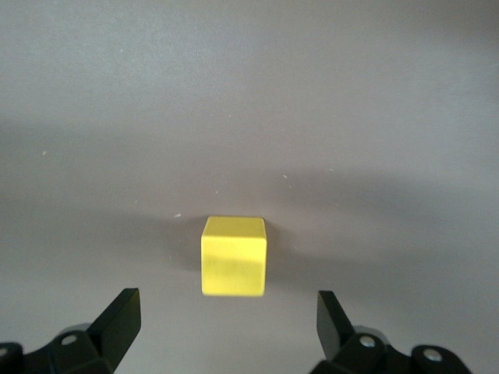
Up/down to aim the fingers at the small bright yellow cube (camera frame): Up
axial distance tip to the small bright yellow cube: 64 millimetres
